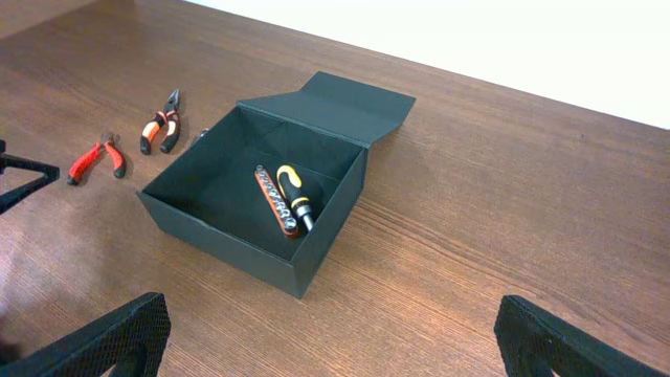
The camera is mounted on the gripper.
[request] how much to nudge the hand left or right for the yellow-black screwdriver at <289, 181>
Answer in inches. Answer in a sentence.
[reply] To line the gripper up with the yellow-black screwdriver at <289, 181>, it needs to move 2.3 in to the left.
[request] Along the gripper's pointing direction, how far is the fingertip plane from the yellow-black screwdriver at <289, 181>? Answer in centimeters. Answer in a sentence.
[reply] The approach-axis offset between the TCP and the yellow-black screwdriver at <289, 181> is 33.9 cm.
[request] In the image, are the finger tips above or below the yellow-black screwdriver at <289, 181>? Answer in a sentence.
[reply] In the image, the finger tips are below the yellow-black screwdriver at <289, 181>.
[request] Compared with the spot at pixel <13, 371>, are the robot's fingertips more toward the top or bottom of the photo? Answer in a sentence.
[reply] The robot's fingertips are closer to the top edge than the spot at pixel <13, 371>.
